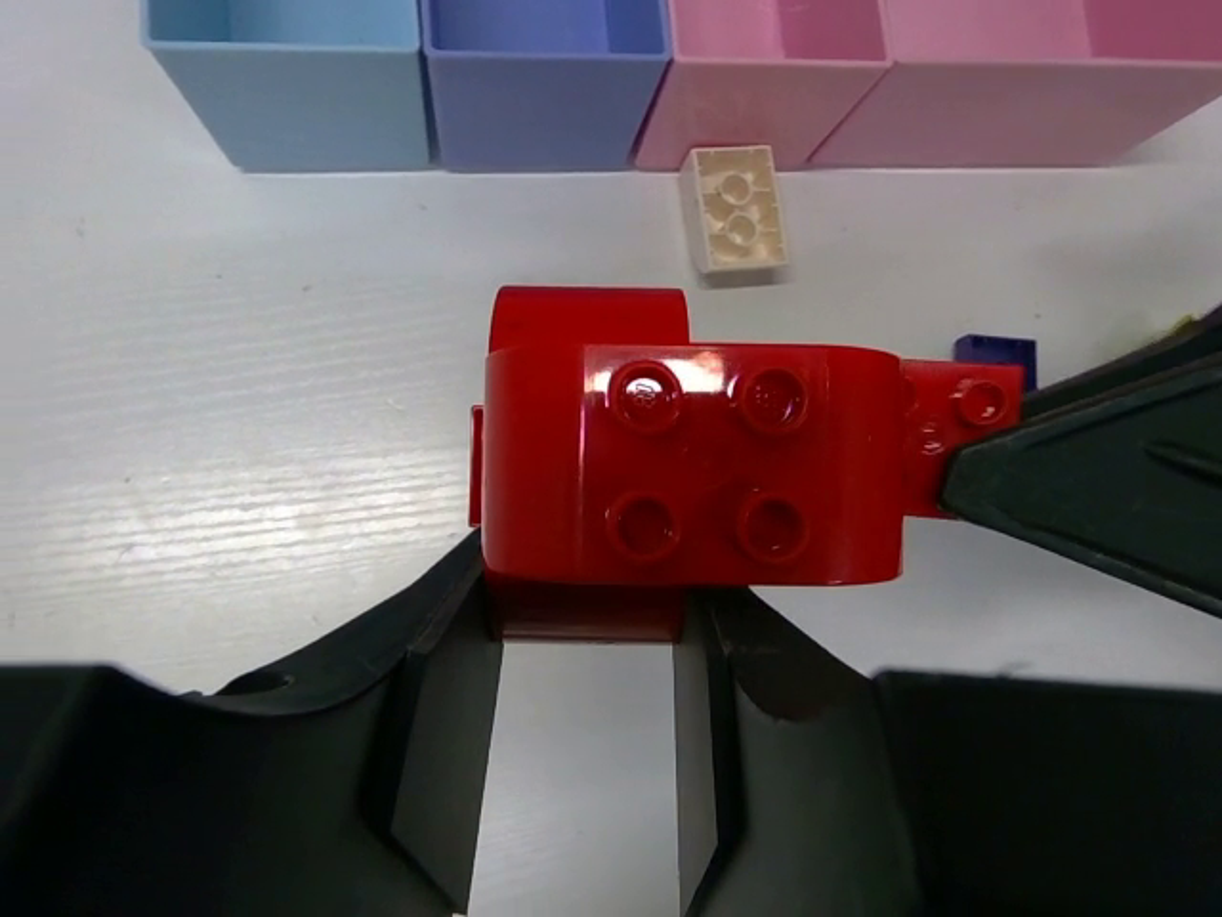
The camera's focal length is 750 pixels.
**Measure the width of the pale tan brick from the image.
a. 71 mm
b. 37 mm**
b. 37 mm

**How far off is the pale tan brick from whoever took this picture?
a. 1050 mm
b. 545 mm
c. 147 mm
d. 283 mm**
d. 283 mm

